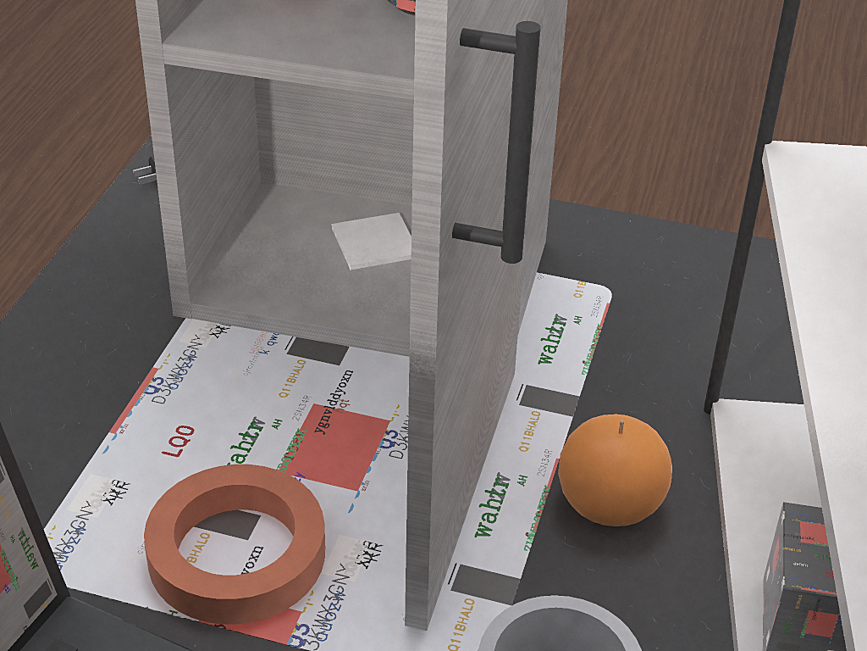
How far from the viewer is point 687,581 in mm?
924

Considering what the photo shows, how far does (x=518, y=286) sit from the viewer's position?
996 mm

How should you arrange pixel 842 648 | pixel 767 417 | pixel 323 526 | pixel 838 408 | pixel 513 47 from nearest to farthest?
pixel 513 47 → pixel 838 408 → pixel 842 648 → pixel 323 526 → pixel 767 417

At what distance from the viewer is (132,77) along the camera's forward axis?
2632mm

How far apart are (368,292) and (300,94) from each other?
0.175 meters

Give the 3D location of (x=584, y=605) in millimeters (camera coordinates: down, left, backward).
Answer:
(163, -88, -846)

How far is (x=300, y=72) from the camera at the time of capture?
946 millimetres

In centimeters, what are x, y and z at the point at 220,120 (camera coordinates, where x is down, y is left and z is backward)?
(-15.4, 16.1, -109.7)

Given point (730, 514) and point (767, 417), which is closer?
point (730, 514)

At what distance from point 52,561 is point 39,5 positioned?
7.121 feet

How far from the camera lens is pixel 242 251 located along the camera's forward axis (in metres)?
1.150

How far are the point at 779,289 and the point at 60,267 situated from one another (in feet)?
1.873

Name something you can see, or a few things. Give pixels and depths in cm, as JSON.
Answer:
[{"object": "tile", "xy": [373, 241], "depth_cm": 115.7}]

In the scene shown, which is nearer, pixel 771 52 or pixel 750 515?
pixel 750 515

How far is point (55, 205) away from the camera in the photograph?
2.326m

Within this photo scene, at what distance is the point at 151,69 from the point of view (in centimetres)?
97.2

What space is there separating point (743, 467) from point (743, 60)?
1.879 metres

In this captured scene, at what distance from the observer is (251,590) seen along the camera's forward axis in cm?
87.9
